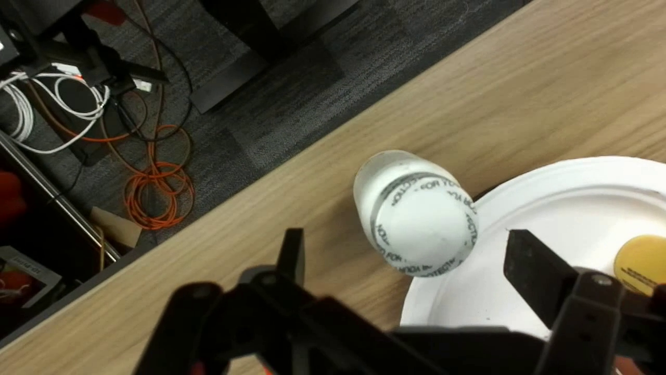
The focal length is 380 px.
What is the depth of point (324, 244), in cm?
23.2
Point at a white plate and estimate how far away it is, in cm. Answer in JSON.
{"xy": [588, 202], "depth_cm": 22.0}
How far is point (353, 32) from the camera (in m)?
1.220
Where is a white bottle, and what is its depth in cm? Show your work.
Position in the image: (414, 204)
Edges: (374, 246), (454, 177)
Size in the image = sqrt((454 - 374)^2 + (246 - 177)^2) = 106 px
True size: about 4.0 cm
Depth = focal length * true size / size in the image = 380 * 4.0 / 106 = 14.3 cm
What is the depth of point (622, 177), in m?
0.206
